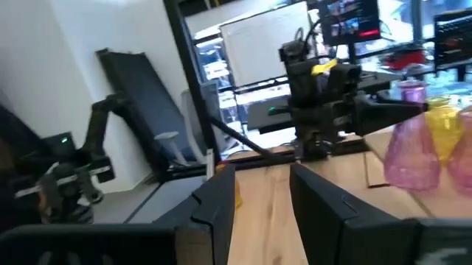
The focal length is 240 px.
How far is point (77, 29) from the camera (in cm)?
279.0
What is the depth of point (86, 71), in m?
2.83
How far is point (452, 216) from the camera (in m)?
0.30
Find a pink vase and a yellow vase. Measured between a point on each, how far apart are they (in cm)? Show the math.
Pink vase: pixel (411, 165), depth ~ 32.7 cm
Yellow vase: pixel (445, 126), depth ~ 38.2 cm
Offset in the image plane ~ 10.9 cm
Depth offset = 38.2 - 32.7 = 5.5 cm
Distance = sqrt(offset in the image plane**2 + depth offset**2) = sqrt(10.9**2 + 5.5**2) = 12.2 cm
